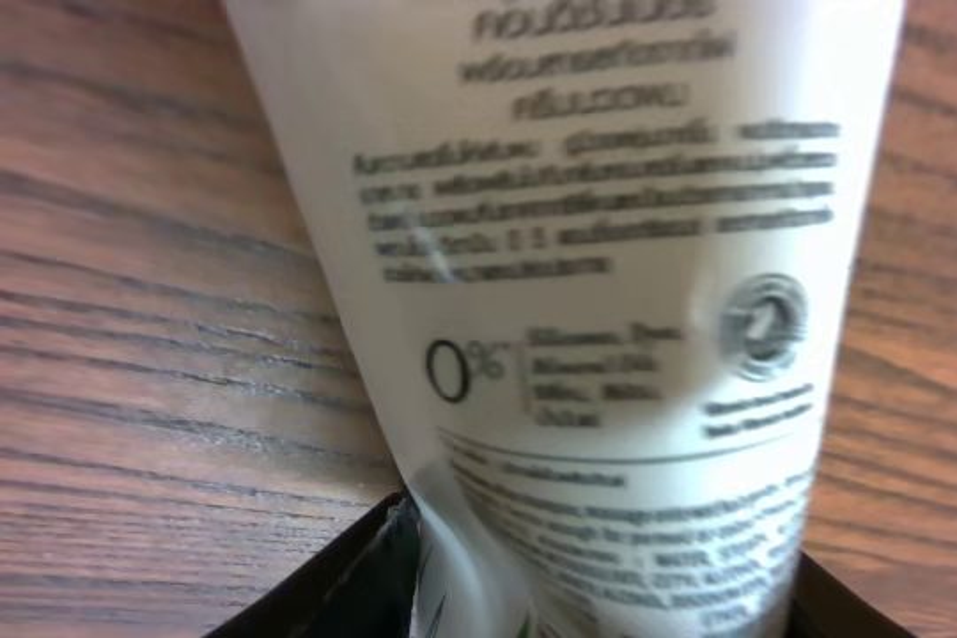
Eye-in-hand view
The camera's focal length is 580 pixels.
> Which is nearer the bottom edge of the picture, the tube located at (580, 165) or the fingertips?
the fingertips
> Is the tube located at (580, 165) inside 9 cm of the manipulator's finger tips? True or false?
true
